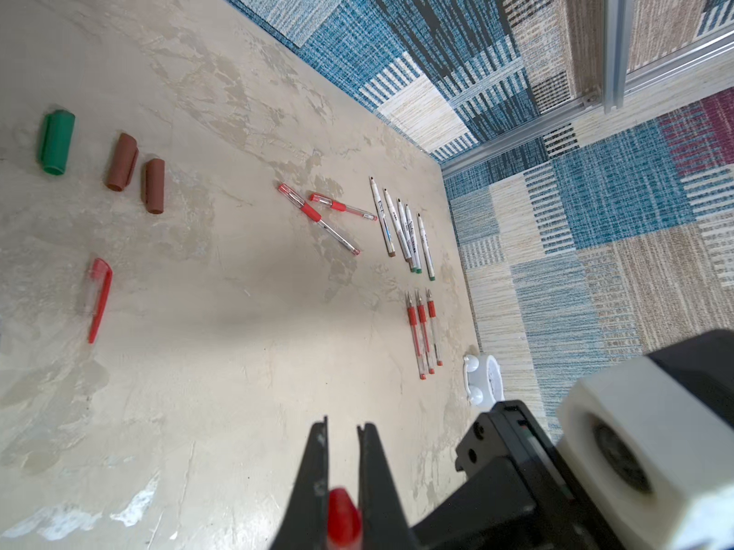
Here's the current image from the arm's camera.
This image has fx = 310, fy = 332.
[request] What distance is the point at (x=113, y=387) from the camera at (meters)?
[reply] 0.196 m
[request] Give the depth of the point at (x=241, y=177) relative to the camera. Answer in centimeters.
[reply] 31.4 cm
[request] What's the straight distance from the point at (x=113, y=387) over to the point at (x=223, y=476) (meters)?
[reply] 0.105 m
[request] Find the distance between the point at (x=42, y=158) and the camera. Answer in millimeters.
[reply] 188 mm
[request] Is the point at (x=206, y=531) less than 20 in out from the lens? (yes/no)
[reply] yes
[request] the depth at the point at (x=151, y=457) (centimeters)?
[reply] 20.5 cm
